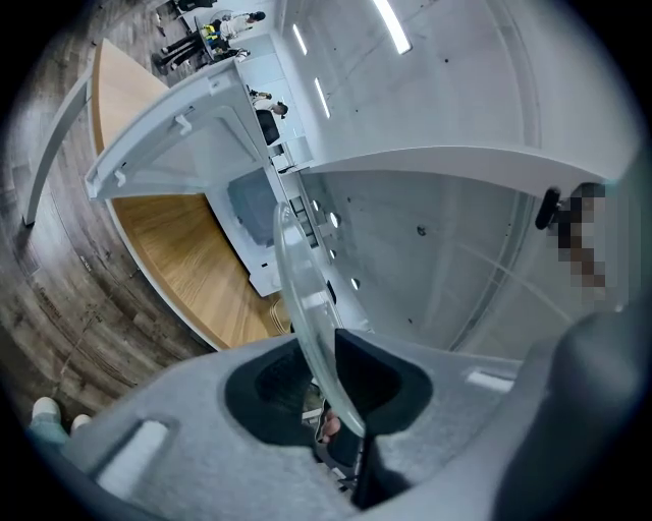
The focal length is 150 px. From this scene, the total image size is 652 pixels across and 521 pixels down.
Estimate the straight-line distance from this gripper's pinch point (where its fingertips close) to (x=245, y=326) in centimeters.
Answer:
39.2

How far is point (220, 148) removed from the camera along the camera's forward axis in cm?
21.1

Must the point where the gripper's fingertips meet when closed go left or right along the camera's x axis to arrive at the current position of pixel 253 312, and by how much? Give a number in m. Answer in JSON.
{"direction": "left", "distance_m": 0.249}

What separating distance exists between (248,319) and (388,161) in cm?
180.5

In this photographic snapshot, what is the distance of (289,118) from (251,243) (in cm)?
504.6

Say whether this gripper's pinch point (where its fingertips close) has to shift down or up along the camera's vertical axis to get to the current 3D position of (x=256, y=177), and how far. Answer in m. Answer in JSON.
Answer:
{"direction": "up", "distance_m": 0.419}

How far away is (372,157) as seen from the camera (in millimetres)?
1616

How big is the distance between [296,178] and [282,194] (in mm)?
6544

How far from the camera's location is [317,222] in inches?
286.54

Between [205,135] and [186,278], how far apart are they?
26.1 cm

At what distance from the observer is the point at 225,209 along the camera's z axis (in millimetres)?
453

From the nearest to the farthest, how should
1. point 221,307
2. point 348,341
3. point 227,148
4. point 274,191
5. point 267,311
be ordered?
point 348,341 < point 227,148 < point 221,307 < point 274,191 < point 267,311

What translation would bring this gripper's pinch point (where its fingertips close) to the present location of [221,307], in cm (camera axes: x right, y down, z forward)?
(-26.2, 6.9, 21.4)

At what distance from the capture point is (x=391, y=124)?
2244 millimetres

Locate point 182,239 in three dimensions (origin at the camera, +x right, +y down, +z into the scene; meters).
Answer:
(-0.317, -0.041, 0.268)

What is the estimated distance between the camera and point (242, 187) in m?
0.61

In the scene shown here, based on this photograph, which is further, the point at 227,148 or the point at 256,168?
the point at 256,168

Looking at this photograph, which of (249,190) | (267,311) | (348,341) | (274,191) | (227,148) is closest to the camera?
(348,341)

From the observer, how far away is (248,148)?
0.838 feet

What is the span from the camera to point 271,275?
0.53m

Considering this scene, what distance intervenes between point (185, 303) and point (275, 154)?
5.37 m

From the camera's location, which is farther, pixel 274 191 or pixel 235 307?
pixel 274 191

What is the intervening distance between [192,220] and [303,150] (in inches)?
205.30

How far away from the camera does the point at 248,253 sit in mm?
509

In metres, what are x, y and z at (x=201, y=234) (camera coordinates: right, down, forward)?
(-0.335, -0.064, 0.346)

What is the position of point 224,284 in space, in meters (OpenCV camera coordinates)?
(-0.279, 0.073, 0.378)

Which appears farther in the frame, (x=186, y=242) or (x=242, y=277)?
(x=242, y=277)
